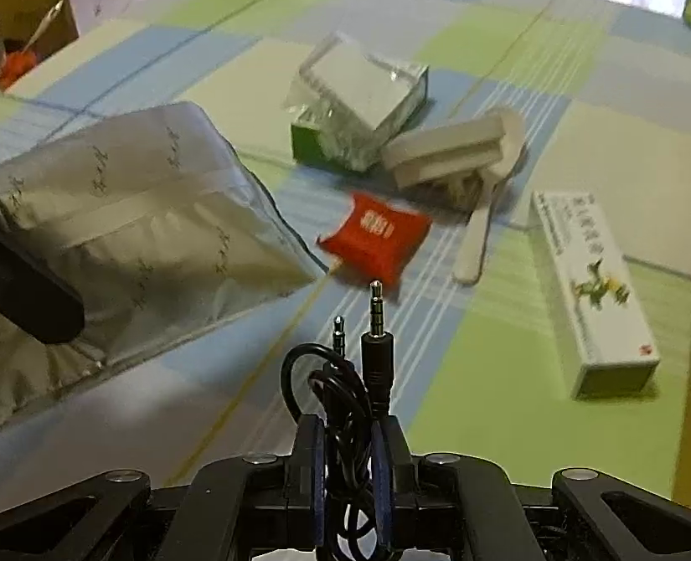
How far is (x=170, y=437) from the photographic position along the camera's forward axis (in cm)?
26.8

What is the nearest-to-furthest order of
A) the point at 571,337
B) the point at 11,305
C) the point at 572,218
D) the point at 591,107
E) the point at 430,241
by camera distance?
the point at 11,305, the point at 571,337, the point at 572,218, the point at 430,241, the point at 591,107

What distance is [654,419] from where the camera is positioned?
26.3cm

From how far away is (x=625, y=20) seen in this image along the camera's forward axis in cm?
59.8

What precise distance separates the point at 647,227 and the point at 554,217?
8.0cm

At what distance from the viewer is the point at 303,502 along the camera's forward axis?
8.7cm

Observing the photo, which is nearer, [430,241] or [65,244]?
[65,244]

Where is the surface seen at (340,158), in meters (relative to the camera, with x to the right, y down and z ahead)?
(-0.003, -0.073, 0.374)

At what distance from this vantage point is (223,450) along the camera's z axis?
0.864 feet

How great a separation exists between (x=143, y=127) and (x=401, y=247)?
0.563ft

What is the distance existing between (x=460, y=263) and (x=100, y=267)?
0.207 m

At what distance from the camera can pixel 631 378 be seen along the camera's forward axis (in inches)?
10.43

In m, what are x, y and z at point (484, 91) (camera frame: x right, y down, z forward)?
(0.111, -0.151, 0.479)

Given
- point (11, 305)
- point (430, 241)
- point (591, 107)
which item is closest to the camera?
point (11, 305)

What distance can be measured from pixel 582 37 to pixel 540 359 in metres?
0.414

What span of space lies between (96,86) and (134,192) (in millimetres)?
397

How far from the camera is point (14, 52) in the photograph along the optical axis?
1103mm

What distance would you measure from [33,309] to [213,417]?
12.4 cm

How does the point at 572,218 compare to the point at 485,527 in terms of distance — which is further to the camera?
the point at 572,218

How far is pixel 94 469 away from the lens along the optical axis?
25.6 cm

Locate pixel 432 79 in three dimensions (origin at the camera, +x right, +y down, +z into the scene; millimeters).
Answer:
(71, -165, 494)

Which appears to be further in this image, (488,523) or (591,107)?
(591,107)

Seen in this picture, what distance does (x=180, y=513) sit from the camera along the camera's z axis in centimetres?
7.8
